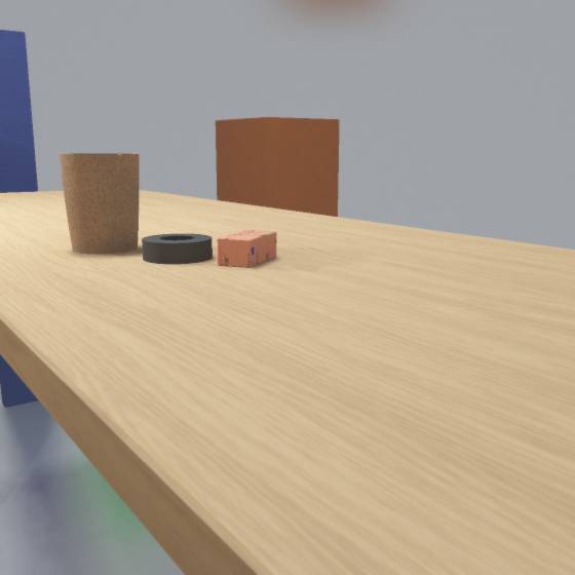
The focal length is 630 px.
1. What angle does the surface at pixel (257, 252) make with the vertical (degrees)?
Approx. 0°.
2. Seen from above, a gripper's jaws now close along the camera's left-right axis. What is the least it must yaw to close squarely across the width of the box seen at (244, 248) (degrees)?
Approx. 21°.
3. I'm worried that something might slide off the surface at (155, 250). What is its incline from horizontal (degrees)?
Approx. 90°.
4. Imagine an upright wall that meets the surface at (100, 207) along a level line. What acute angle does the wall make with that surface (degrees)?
Approx. 4°.
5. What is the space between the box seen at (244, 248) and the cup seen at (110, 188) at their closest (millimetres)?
Approx. 116 millimetres.
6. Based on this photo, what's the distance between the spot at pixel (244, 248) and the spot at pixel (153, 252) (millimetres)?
Approx. 86 millimetres.
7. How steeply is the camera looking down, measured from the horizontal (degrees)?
Approx. 12°.
